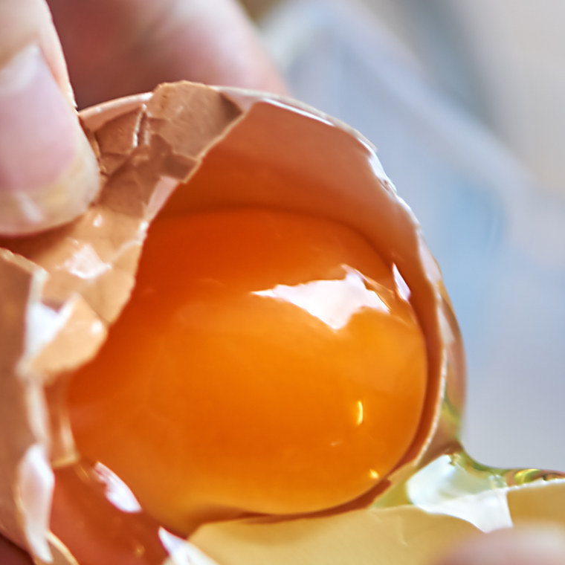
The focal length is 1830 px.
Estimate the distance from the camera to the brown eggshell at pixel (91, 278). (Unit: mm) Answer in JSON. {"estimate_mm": 157}
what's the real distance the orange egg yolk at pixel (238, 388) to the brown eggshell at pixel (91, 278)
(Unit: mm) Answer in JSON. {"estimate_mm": 18}
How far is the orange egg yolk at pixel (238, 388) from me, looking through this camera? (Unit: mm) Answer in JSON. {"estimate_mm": 166}
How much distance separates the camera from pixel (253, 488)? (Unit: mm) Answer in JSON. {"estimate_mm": 170}
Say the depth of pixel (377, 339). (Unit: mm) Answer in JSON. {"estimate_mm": 169}
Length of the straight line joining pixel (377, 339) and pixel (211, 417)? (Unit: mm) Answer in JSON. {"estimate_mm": 17}
